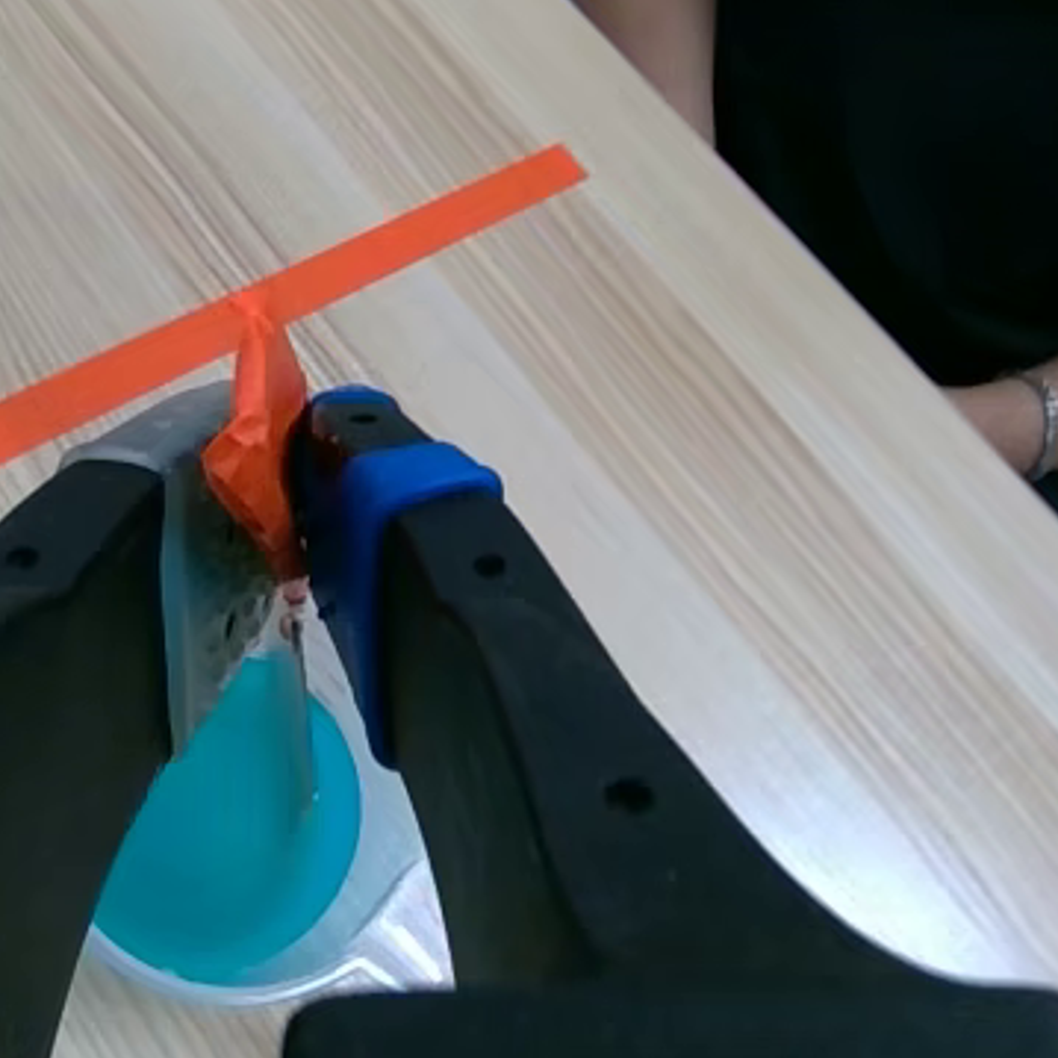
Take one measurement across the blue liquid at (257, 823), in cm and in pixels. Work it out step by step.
True size ≈ 7.3 cm
Endpoints: (152, 964), (334, 721)
Size in the image = sqrt((334 - 152)^2 + (964 - 721)^2) = 304 px
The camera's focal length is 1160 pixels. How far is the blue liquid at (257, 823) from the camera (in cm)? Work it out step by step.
Depth = focal length * true size / size in the image = 1160 * 7.3 / 304 = 27.9 cm
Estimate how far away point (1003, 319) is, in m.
0.634
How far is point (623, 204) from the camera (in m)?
0.472
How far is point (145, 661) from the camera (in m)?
0.103
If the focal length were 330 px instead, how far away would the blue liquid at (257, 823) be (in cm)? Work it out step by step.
Depth = focal length * true size / size in the image = 330 * 7.3 / 304 = 7.9 cm
